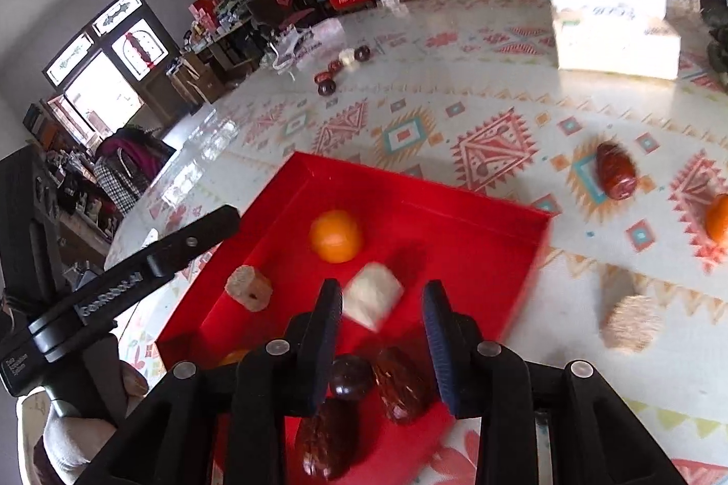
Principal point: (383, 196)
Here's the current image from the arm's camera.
Q: Provide the 3D position vector of the beige chunk in the camera's frame, axes x right, y down, z forward, in m.
A: (0.125, 0.058, 0.112)
Q: position of the date wrt camera, x right, y down, z forward, units m?
A: (0.147, -0.022, 0.155)
